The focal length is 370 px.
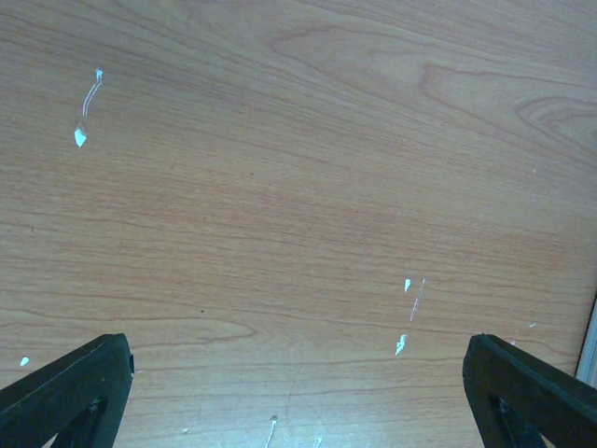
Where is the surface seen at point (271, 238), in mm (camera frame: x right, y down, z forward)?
(-13, 7, 208)

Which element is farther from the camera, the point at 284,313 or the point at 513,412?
the point at 284,313

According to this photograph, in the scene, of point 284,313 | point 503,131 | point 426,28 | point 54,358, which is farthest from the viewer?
point 503,131

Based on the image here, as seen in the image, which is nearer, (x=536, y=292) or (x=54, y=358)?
(x=54, y=358)

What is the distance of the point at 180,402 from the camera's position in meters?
0.188

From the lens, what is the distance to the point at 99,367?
0.080 m

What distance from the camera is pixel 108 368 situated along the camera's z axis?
0.084 m

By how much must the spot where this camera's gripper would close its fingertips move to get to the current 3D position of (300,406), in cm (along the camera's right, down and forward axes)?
(0.3, 7.1, 11.6)

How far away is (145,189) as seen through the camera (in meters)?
0.186

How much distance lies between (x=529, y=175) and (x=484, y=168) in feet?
0.154

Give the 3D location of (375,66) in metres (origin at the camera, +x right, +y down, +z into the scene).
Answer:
(0.052, -0.104, 0.237)

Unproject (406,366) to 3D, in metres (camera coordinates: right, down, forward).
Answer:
(0.073, 0.092, 0.238)

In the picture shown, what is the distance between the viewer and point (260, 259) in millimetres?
206

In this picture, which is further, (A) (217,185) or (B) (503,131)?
(B) (503,131)

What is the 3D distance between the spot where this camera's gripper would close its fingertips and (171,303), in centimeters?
11.4

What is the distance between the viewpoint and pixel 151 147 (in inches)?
7.37

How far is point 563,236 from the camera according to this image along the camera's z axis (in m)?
0.295

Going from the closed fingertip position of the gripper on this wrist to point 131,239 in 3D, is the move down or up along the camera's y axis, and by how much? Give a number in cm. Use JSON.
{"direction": "up", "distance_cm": 2.8}

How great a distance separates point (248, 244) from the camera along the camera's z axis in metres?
0.204

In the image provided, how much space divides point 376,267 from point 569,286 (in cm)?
18.6

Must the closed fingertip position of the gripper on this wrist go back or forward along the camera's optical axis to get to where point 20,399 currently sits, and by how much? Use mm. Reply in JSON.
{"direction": "back", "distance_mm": 36}

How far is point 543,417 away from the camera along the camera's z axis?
6.7 cm

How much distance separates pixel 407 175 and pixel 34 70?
214 mm

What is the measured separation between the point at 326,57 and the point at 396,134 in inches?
2.63

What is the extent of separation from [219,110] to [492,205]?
20.6 cm

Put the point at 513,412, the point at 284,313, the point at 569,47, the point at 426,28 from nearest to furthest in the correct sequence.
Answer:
the point at 513,412
the point at 284,313
the point at 426,28
the point at 569,47

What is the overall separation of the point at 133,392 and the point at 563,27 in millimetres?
413
